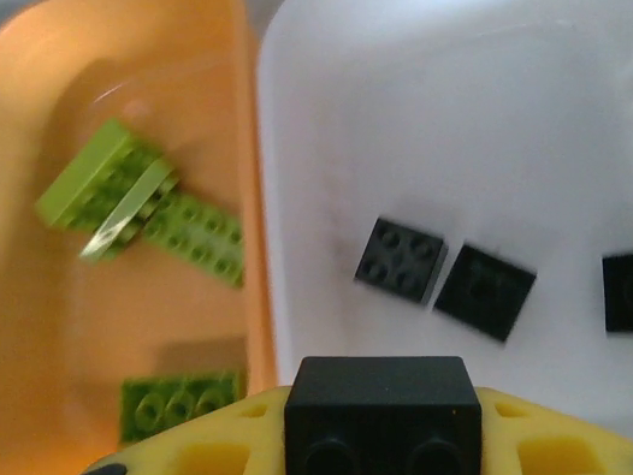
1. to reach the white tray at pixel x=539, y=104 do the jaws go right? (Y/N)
Y
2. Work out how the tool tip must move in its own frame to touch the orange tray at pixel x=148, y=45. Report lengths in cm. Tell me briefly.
Move 12.6 cm left, 5.4 cm up and 22.4 cm forward.
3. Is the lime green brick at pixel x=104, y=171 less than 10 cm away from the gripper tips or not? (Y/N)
N
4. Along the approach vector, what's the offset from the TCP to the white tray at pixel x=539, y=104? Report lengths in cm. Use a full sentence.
In the gripper's forward direction, the gap from the tips to the white tray at pixel x=539, y=104 measures 15.9 cm.
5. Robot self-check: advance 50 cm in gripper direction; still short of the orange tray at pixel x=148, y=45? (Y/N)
N
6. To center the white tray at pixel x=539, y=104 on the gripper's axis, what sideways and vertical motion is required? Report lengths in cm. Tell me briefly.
Shift 8.1 cm right and 3.2 cm up.
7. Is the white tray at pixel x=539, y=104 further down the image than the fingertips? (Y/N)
N.
